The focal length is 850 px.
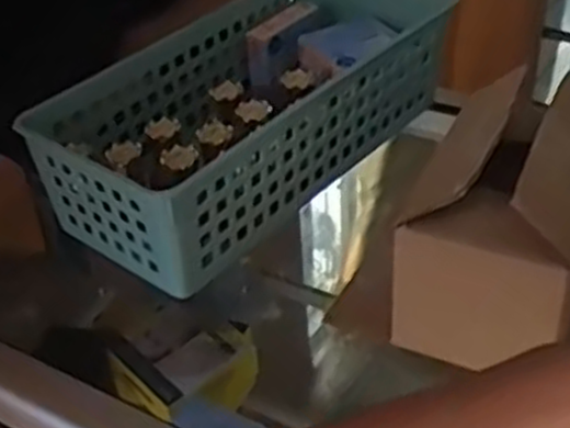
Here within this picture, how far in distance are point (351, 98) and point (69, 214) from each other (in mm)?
192

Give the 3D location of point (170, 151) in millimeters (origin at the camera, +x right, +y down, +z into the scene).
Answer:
(-69, -37, 510)

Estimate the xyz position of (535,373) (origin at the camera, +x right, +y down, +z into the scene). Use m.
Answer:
(0.090, 0.057, 0.312)

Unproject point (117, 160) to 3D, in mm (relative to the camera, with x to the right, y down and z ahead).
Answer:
(-102, -32, 516)

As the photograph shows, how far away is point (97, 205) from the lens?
0.497 m

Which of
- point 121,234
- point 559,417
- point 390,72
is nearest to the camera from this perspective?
point 559,417

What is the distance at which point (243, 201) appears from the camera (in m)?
0.498

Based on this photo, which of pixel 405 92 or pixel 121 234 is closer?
pixel 121 234

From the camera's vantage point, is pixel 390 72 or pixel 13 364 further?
pixel 390 72

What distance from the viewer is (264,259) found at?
880 millimetres

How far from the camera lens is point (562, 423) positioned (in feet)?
0.998

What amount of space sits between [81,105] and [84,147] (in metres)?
0.027

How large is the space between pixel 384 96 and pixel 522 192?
215mm

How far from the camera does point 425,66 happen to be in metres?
0.601

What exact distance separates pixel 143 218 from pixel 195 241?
0.106 feet

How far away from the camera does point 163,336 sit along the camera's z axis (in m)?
0.673

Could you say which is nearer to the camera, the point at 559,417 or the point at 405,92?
the point at 559,417

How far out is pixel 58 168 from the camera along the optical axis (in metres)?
0.501

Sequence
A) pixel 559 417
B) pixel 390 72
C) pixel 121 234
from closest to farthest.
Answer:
pixel 559 417 → pixel 121 234 → pixel 390 72

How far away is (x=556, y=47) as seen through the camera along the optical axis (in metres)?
2.054

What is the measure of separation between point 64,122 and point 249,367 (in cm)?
24.5

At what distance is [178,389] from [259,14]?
0.926 feet

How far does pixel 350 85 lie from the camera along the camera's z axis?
21.05 inches
